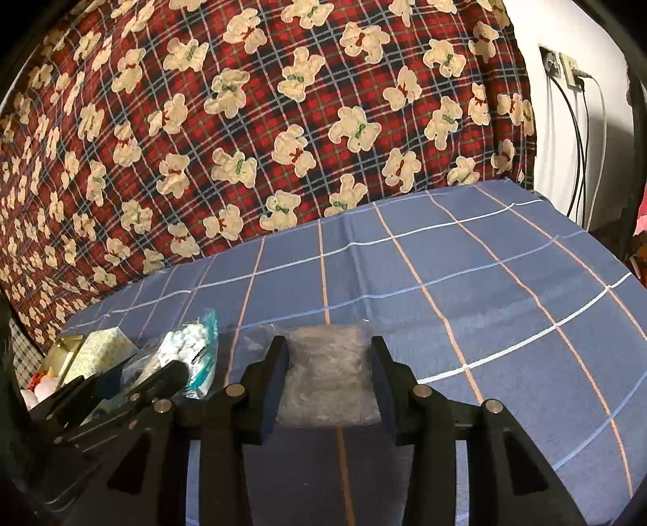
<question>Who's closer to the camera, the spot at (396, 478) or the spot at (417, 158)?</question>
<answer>The spot at (396, 478)</answer>
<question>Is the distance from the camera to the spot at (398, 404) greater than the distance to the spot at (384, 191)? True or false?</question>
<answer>False</answer>
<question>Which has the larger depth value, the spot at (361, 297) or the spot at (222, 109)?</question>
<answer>The spot at (222, 109)</answer>
